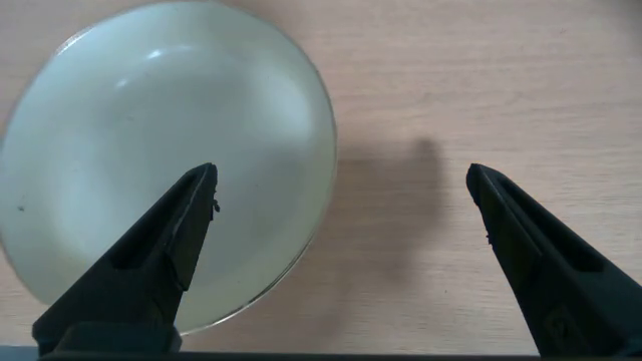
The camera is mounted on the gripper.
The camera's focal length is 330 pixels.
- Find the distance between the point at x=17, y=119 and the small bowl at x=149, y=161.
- About 6.6 centimetres.
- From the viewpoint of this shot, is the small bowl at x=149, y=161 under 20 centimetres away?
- Yep.
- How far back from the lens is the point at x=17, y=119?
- About 16.1 centimetres.
